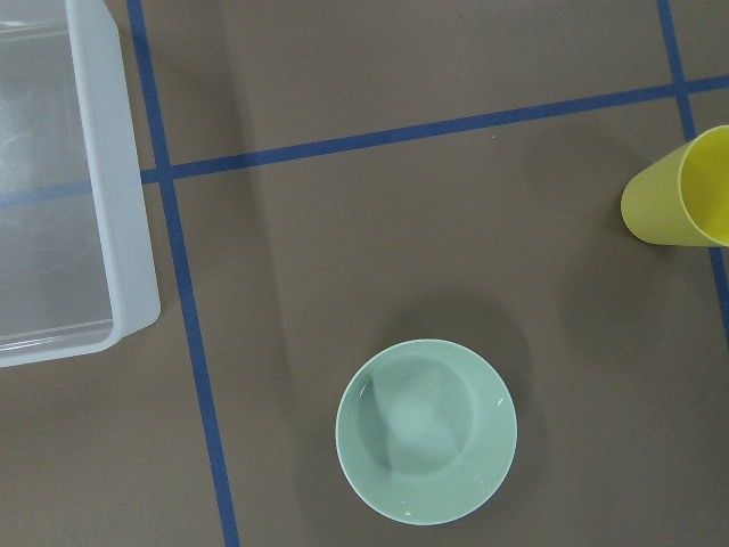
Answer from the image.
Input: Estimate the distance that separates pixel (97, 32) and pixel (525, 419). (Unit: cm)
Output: ~38.3 cm
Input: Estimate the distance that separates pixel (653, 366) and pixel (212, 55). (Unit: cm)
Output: ~39.7 cm
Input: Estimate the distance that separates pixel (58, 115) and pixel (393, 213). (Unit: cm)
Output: ~24.4 cm
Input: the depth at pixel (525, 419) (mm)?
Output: ~390 mm
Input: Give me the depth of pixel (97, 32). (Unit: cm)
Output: ~31.8 cm
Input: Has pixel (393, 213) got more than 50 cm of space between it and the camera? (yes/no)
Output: no
